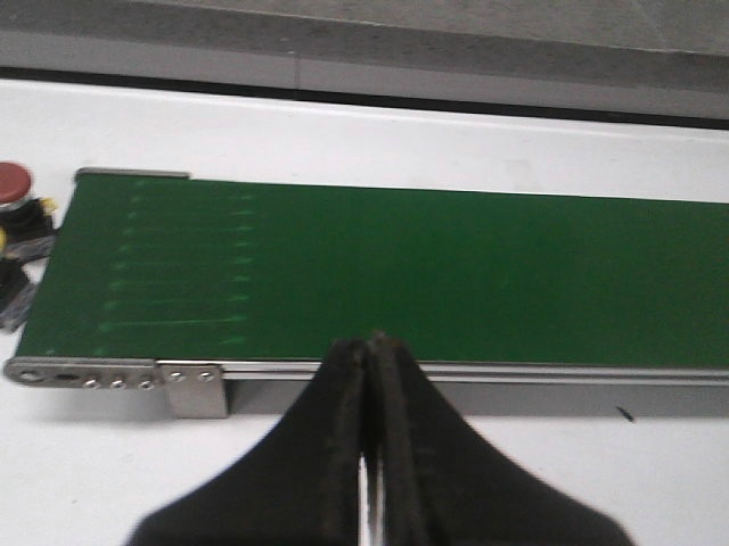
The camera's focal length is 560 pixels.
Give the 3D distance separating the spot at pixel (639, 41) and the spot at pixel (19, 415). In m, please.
0.615 m.
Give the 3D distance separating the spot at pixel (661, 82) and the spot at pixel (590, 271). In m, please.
0.316 m.
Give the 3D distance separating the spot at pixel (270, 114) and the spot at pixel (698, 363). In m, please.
0.430 m.
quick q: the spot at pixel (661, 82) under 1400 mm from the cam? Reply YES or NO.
YES.
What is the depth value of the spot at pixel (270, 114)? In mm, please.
572 mm.
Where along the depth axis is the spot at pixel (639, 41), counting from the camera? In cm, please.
56.1 cm.
